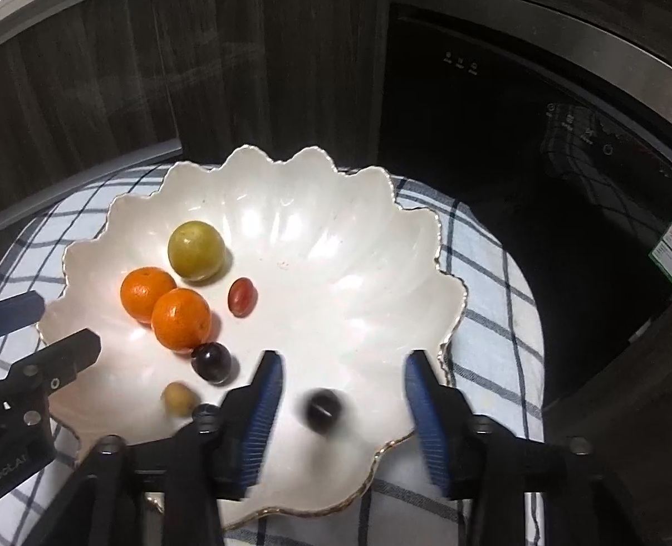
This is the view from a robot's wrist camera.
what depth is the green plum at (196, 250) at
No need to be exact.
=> 245 millimeters
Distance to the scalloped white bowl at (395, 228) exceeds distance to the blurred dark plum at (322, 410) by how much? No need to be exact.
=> 44 millimeters
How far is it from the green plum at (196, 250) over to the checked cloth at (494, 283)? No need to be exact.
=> 242 millimeters
